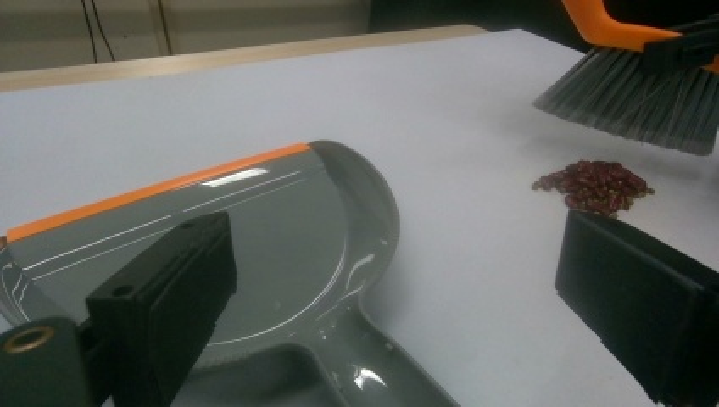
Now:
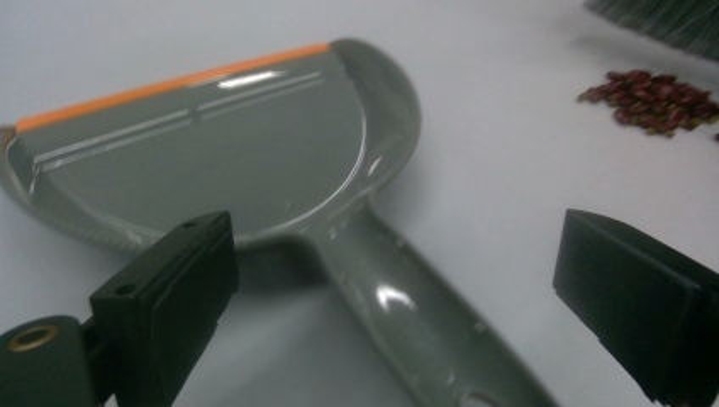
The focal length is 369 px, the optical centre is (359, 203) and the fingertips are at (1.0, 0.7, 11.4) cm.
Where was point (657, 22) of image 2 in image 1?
[599, 116]
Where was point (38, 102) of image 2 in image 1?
[28, 209]
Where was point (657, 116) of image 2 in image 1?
[600, 200]
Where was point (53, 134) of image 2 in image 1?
[43, 243]
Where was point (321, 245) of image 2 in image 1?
[312, 347]
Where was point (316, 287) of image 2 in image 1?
[308, 389]
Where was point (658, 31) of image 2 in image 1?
[602, 123]
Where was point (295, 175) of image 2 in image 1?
[284, 275]
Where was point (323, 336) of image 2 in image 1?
out of view
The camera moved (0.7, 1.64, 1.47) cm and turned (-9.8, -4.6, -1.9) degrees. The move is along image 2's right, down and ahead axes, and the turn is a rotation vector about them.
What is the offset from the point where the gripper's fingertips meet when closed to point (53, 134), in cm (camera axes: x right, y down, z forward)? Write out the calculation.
Same point in image 1: (43, 243)
Lens distortion: small
Without the rotation = (43, 243) rotated by (9.8, 4.6, 1.9) degrees = (91, 170)
Parallax in x = 91 - 53 = 38 px
Pixels from centre = 91 - 359 = -268 px
Depth = (focal length · move right - pixels from centre · move ahead) / parallax = (369 · 0.7 - (-268) · 1.47) / 38 = (258.3 - (-393.96)) / 38 = 652.26 / 38 = 17.2 cm
Right of the camera ≈ -14.4 cm
Down from the camera ≈ -3.3 cm
From the fingertips = (right, down, depth) - fingertips = (-14.4, -3.3, 17.2) - (1.0, 0.7, 11.4) = (-15.4, -4.0, 5.8) cm
If I closed now, would that point be between the fingertips? no
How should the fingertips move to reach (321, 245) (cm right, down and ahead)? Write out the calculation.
Same point in image 1: (312, 347)
Lens distortion: small
Without the rotation = (312, 347) rotated by (9.8, 4.6, 1.9) degrees = (340, 276)
Parallax in y = 276 - 245 = 31 px
Pixels from centre = 276 - 203 = 73 px
Depth = (focal length · move down - pixels from centre · move ahead) / parallax = (369 · 1.64 - 73 · 1.47) / 31 = (605.16 - 107.31) / 31 = 497.85 / 31 = 16.1 cm
Right of the camera = (x - centre x) · depth / focal length = (321 - 359) · 16.1 / 369 = -1.7 cm
Down from the camera = (y - centre y) · depth / focal length = (245 - 203) · 16.1 / 369 = 1.8 cm
From the fingertips = (right, down, depth) - fingertips = (-1.7, 1.8, 16.1) - (1.0, 0.7, 11.4) = (-2.7, 1.1, 4.7) cm
If I closed now, would that point be between the fingertips? no
